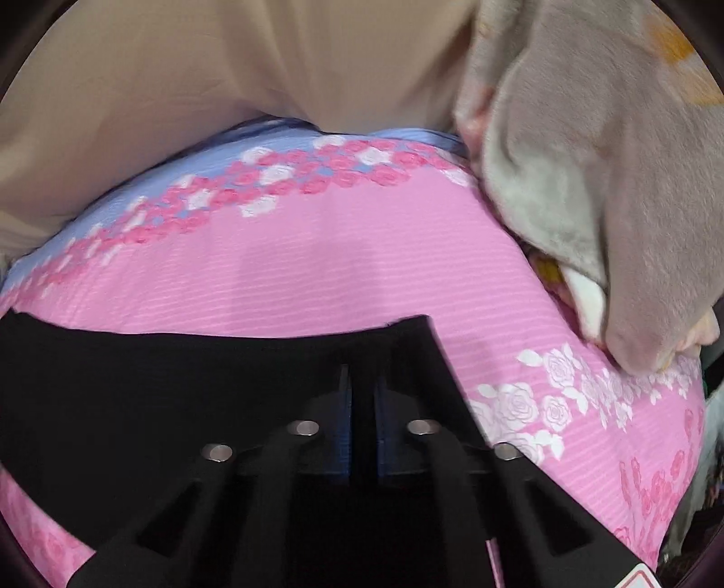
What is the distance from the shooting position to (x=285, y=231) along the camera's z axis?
205mm

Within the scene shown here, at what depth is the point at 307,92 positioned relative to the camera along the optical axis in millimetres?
249

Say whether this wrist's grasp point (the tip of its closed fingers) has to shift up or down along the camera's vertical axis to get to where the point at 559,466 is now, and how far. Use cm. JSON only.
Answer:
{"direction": "down", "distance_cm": 4.1}

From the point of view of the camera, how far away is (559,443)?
0.329ft

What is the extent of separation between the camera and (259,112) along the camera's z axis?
0.947 feet

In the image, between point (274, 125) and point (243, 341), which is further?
point (274, 125)

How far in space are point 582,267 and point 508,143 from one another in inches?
4.64

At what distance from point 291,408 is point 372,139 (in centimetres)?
29.0

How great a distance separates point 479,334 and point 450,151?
0.753 feet

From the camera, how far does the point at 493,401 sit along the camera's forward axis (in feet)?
0.394

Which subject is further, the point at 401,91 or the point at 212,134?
the point at 212,134

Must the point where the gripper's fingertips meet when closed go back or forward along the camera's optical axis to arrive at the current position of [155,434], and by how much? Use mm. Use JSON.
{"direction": "back", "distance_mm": 20}

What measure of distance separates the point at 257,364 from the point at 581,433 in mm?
176

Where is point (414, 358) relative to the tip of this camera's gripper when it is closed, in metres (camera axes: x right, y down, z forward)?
(0.024, -0.011, 0.003)

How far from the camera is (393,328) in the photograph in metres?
0.146

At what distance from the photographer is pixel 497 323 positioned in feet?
0.484

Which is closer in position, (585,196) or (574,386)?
(574,386)

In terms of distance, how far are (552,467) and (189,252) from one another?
0.287 m

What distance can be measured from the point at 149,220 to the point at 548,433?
39.6cm

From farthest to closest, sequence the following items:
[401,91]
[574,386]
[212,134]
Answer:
[212,134] → [401,91] → [574,386]

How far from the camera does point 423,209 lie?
0.688ft

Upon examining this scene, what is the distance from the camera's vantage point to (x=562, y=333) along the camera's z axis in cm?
14.3

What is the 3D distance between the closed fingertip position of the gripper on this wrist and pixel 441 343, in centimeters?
4.5

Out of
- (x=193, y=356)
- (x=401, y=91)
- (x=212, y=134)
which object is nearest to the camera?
(x=193, y=356)

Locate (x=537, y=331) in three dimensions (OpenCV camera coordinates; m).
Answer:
(0.103, 0.016, 0.143)

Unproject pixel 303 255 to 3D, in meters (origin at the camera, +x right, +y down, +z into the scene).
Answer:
(-0.041, -0.033, 0.187)

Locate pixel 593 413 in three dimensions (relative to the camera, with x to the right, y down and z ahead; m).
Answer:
(0.128, 0.060, 0.107)
